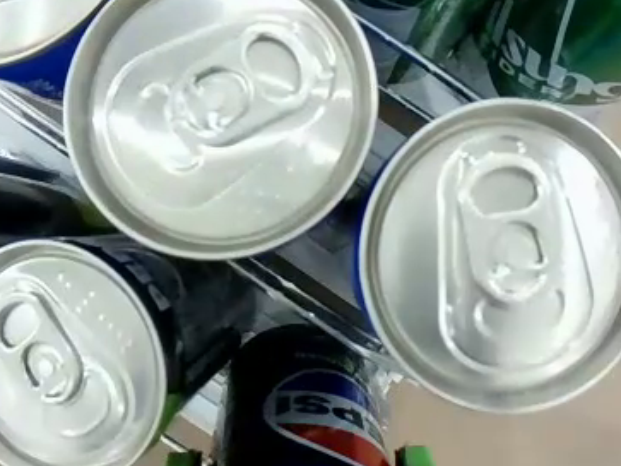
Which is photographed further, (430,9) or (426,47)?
(426,47)

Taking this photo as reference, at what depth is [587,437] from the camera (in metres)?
0.24

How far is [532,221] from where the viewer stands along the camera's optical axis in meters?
0.10

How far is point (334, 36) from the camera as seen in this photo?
9.8cm

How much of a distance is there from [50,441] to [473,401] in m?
0.09

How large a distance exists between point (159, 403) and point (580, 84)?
0.12 meters

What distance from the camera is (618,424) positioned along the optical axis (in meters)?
0.24

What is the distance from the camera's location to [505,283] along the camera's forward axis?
0.317 feet

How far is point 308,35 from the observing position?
9.8 cm

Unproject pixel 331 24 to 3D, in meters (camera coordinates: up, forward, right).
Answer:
(0.034, 0.098, 0.003)

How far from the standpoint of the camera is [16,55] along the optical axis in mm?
101

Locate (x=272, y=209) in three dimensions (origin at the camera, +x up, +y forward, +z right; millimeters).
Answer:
(4, 98, -6)

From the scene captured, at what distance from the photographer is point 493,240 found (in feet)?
0.32

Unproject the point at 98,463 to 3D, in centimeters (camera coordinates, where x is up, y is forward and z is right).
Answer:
(-4.7, 11.6, -4.4)

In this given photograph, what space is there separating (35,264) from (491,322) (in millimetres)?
87

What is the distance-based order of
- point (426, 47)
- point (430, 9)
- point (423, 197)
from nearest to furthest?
point (423, 197) → point (430, 9) → point (426, 47)

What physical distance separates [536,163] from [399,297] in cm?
3.1

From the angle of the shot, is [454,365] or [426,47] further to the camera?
[426,47]

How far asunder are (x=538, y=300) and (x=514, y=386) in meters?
0.01

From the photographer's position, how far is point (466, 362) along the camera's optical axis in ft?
0.32

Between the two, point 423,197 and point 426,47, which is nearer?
point 423,197

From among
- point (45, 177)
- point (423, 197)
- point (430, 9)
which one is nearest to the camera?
point (423, 197)
